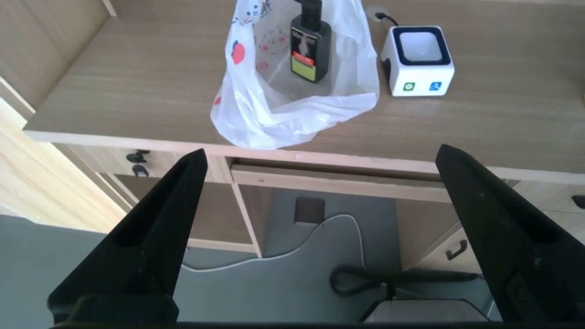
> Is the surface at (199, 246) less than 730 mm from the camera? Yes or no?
no
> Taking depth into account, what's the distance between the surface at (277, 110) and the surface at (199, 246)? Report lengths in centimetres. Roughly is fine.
86 cm
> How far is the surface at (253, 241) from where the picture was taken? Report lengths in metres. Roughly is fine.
0.97 m
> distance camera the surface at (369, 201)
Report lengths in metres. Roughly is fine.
1.23 m
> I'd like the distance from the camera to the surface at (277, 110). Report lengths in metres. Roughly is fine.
0.38 m
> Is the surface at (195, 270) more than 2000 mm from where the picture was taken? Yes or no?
no
